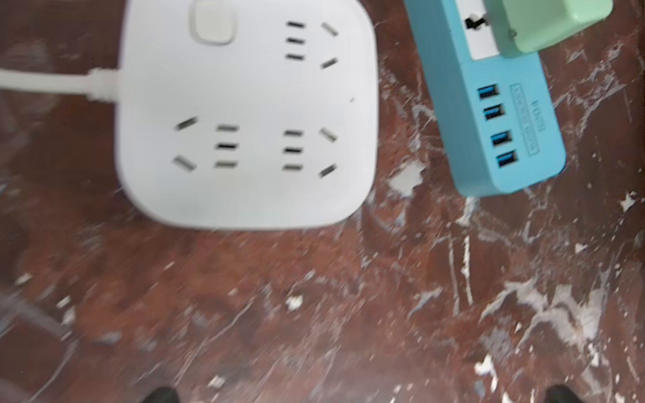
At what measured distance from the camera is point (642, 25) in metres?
0.277

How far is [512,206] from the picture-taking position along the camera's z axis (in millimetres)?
240

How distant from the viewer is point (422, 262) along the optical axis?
0.222 metres

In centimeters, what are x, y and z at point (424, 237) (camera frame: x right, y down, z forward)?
(5.3, 1.6, 22.3)

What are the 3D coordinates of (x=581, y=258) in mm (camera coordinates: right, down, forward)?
(155, 31, 253)

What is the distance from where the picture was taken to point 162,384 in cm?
18.8

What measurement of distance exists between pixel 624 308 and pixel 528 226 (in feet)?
0.283

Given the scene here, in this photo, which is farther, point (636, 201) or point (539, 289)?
point (636, 201)

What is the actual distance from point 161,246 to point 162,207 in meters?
0.033

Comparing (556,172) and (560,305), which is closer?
(556,172)

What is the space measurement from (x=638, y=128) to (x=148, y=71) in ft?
0.960

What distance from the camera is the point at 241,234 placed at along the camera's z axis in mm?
198

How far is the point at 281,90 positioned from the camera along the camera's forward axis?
17.4 centimetres

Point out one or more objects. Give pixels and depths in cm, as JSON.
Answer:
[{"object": "white square power strip", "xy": [245, 89], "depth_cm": 17.1}, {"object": "blue power strip", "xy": [478, 55], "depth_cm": 20.0}]

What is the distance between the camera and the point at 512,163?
204 millimetres

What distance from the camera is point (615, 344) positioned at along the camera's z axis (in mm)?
257

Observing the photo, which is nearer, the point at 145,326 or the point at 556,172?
the point at 145,326

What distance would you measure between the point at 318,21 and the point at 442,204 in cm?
10.7
